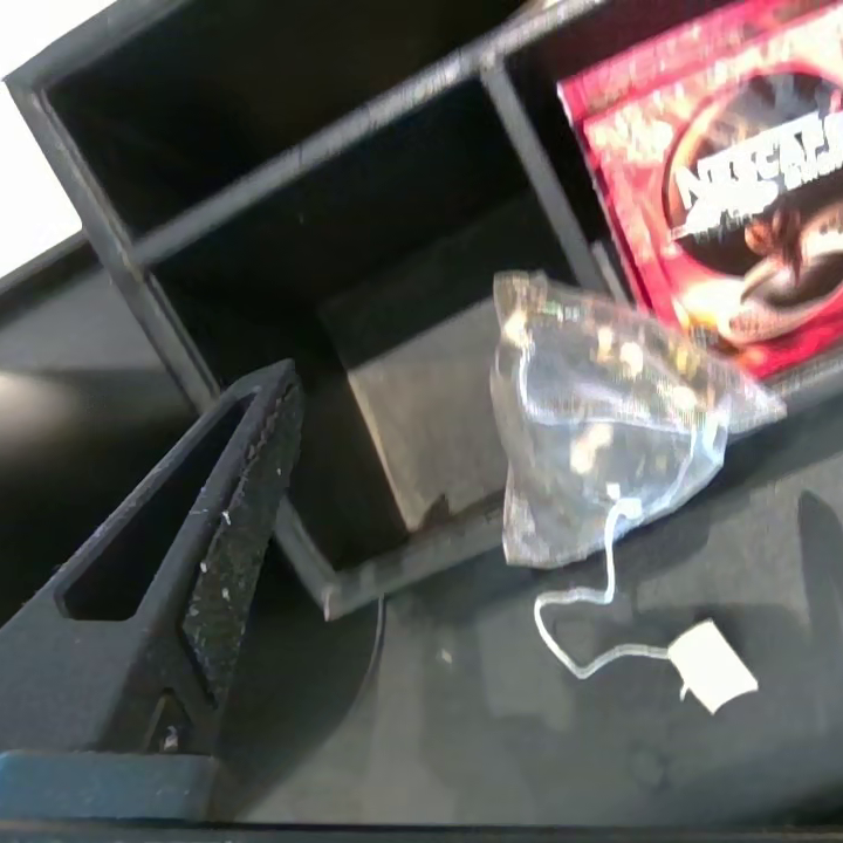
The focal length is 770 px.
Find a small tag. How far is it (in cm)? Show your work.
Location: (714, 664)
Edge pixels: (681, 634), (728, 700)
Apparent size = sqrt((728 - 681)^2 + (700 - 634)^2) = 81 px
Physical size ≈ 2.2 cm
Depth = focal length * physical size / apparent size = 770 * 2.2 / 81 = 20.9 cm
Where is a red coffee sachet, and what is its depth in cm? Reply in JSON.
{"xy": [766, 175], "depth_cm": 16.2}
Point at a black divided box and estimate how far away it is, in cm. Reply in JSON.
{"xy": [122, 245], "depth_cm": 14.8}
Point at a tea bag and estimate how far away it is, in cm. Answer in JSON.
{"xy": [597, 422], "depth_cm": 12.9}
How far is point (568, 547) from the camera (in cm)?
14.9
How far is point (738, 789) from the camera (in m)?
0.216
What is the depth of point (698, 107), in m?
0.157
